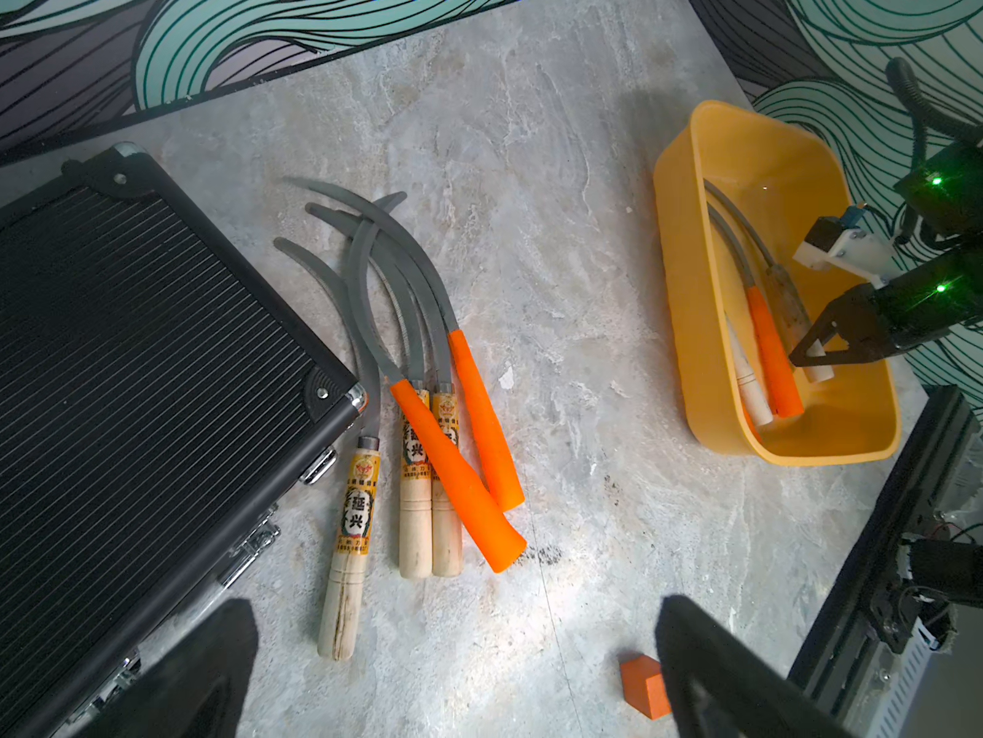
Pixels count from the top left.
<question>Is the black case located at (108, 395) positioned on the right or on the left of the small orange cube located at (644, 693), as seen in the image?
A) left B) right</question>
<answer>A) left</answer>
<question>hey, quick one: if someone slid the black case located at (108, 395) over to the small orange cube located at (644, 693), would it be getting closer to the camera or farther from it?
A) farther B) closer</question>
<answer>A) farther</answer>
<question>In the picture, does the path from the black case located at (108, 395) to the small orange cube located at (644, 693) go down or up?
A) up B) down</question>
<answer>B) down</answer>
